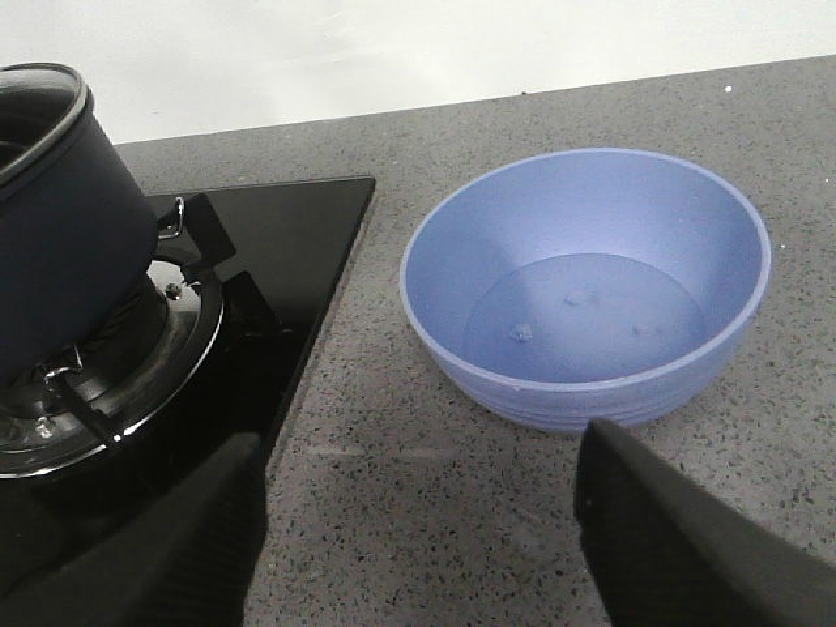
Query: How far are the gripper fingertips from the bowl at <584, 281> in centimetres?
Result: 23
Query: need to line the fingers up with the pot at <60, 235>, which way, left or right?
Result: left
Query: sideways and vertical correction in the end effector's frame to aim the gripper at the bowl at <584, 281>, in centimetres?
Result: right: 9; down: 4
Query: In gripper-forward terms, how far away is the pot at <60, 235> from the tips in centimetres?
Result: 19
